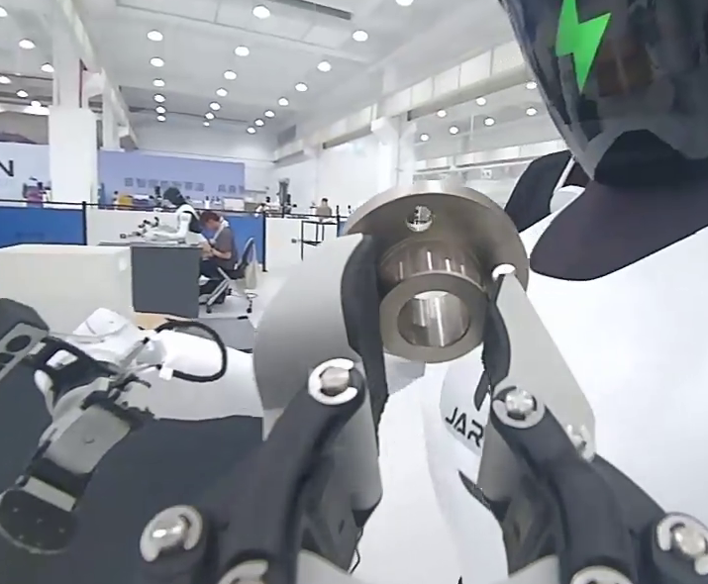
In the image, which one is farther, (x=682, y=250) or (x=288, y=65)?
(x=288, y=65)

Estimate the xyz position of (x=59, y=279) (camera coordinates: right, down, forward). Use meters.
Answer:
(-0.658, -0.028, 1.146)

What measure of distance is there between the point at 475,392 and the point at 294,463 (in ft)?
0.699

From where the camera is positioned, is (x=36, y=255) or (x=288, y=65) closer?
(x=36, y=255)

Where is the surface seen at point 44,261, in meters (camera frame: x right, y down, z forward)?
(-0.686, -0.067, 1.135)

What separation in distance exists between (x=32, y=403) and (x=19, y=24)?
7978mm

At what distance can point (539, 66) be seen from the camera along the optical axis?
0.288 metres

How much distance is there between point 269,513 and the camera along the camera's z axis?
7.2 centimetres

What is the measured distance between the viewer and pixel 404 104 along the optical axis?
8.041m

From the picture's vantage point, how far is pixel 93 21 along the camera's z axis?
732.7 cm

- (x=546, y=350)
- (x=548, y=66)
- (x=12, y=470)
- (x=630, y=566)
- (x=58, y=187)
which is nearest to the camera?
(x=630, y=566)

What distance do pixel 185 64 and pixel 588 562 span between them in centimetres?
888.9

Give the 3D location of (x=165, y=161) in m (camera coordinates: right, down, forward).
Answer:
(-2.778, -1.936, 7.416)

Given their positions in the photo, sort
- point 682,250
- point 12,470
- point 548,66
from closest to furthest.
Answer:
point 682,250 → point 548,66 → point 12,470

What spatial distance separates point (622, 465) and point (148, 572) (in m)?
0.203

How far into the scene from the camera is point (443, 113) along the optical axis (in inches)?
311.04

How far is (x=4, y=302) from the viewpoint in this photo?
38.6cm

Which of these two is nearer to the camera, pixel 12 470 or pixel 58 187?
pixel 12 470

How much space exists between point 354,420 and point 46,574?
147.4 centimetres

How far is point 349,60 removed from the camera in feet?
26.855

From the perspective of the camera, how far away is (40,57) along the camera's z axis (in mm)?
7265

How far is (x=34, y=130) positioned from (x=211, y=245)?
4544 mm

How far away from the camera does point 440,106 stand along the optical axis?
7.805 metres
